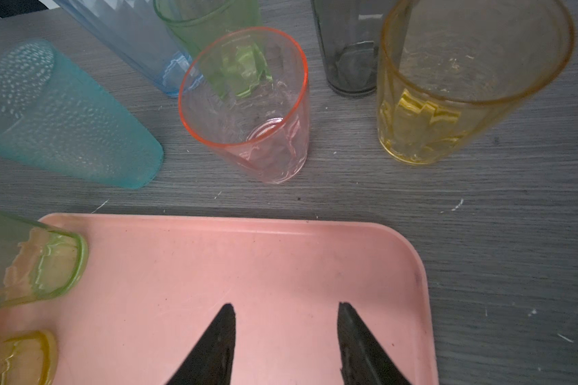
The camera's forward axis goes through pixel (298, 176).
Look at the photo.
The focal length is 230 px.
**How far and in which direction is the tall blue tumbler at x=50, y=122 from the gripper's fingertips? Give it as x, y, z in inches using camera axes x right, y down, z forward.**
(-5.9, -3.4, 2.1)

